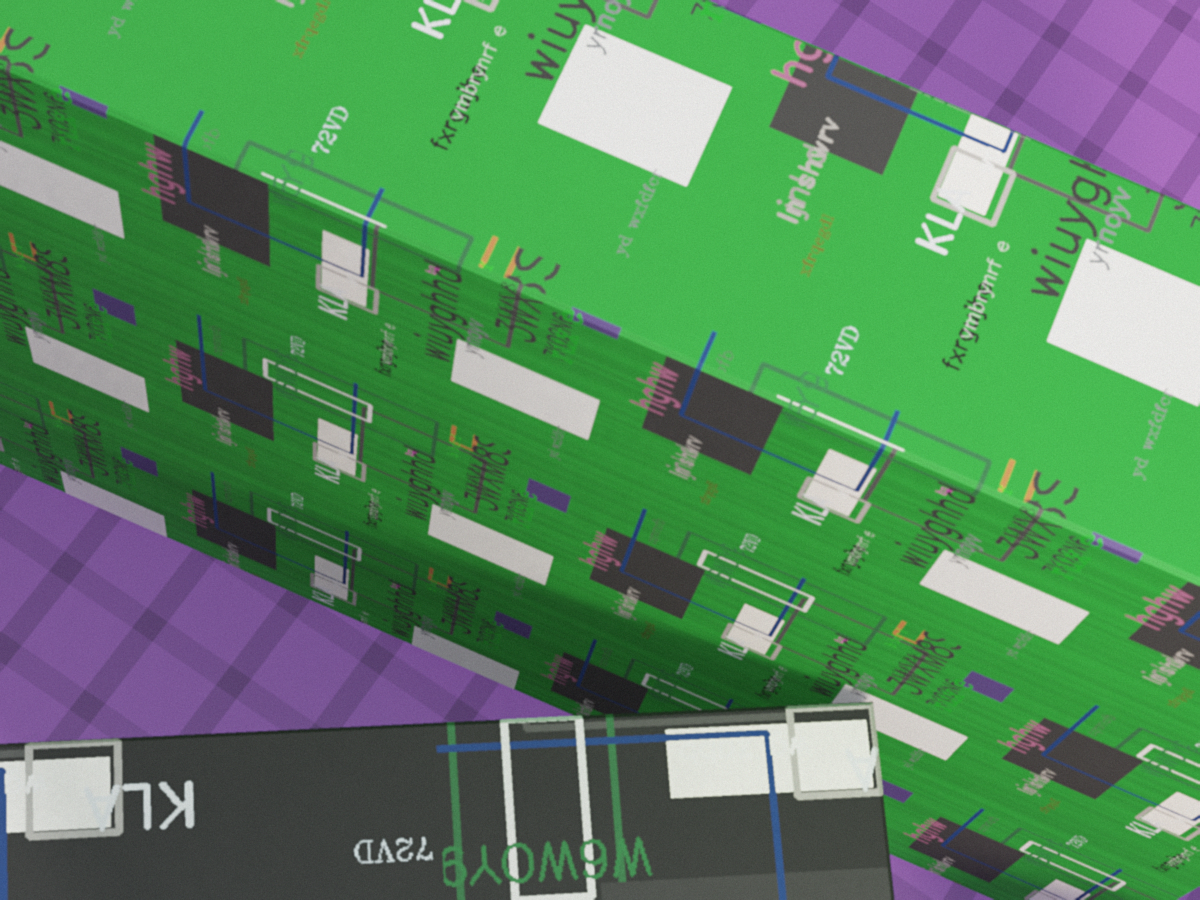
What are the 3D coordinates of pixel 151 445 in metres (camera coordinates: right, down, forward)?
(-0.083, -0.001, 0.514)

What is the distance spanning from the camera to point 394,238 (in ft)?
1.254

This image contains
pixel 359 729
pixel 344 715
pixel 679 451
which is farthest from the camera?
pixel 344 715

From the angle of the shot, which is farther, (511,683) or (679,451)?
(511,683)

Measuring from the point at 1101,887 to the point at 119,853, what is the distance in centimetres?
18.7

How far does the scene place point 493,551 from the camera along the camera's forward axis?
19.22 inches

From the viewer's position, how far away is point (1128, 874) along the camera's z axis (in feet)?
1.665

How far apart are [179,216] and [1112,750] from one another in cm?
17.2

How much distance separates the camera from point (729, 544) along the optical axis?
17.21 inches

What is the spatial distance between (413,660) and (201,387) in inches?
4.32

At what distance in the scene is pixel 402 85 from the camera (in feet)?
1.276

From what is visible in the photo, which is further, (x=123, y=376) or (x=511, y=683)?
(x=511, y=683)

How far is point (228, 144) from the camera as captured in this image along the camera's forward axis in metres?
0.383

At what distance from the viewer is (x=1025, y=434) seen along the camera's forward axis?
38.1cm

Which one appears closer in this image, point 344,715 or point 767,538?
point 767,538

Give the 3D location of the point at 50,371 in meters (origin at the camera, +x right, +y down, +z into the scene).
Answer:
(-0.099, -0.014, 0.499)

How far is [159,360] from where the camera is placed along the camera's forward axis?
18.46 inches

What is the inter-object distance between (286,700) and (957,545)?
0.199 meters

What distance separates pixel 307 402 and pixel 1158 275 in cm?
14.4

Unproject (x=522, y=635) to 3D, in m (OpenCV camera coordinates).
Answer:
(-0.015, 0.035, 0.527)

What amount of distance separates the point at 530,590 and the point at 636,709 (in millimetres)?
52

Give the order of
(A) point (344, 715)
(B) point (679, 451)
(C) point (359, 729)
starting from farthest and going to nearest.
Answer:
(A) point (344, 715) > (C) point (359, 729) > (B) point (679, 451)

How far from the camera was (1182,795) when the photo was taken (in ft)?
1.498
